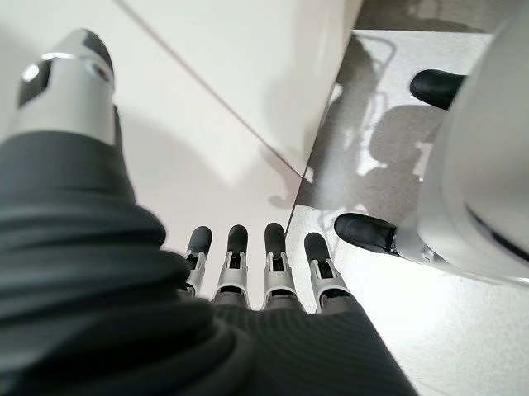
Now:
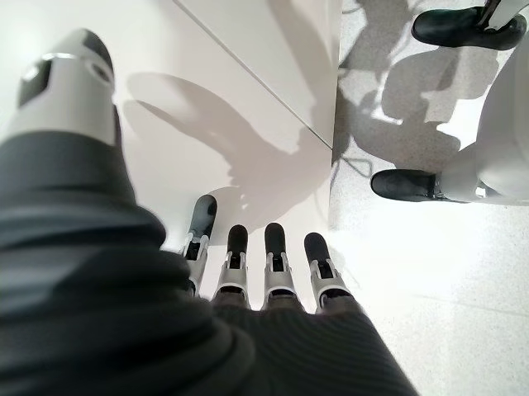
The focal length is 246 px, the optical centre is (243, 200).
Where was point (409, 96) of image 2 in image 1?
[392, 146]
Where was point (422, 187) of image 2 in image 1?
[382, 238]
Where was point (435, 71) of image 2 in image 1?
[421, 128]
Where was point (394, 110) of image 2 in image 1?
[375, 156]
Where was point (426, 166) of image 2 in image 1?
[392, 218]
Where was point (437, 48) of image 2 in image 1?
[430, 106]
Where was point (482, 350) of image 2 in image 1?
out of view
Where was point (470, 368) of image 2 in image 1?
out of view
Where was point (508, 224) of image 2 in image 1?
[460, 299]
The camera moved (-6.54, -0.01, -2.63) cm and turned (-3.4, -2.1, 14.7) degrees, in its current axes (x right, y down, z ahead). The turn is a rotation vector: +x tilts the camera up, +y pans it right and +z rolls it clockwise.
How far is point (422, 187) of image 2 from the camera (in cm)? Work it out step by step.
Match in image 1: (382, 238)
Lens distortion: small
Corrected for the turn = (382, 238) rotated by (3.4, 2.1, -14.7) degrees = (397, 186)
Parallax in x = 397 − 422 = -25 px
Pixels from centre = 397 − 243 = 154 px
Depth = (focal length × move right − pixels from centre × move ahead) ÷ parallax = (246 × (-6.54) − 154 × (-2.63)) ÷ (-25) = (-1608.84 − (-405.02)) ÷ (-25) = -1203.82 ÷ (-25) = 48.2 cm
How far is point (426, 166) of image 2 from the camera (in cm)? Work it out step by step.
Match in image 1: (392, 218)
Lens distortion: small
Corrected for the turn = (392, 218) rotated by (3.4, 2.1, -14.7) degrees = (403, 163)
Parallax in x = 403 − 426 = -23 px
Pixels from centre = 403 − 243 = 160 px
Depth = (focal length × move right − pixels from centre × move ahead) ÷ parallax = (246 × (-6.54) − 160 × (-2.63)) ÷ (-23) = (-1608.84 − (-420.8)) ÷ (-23) = -1188.04 ÷ (-23) = 51.7 cm
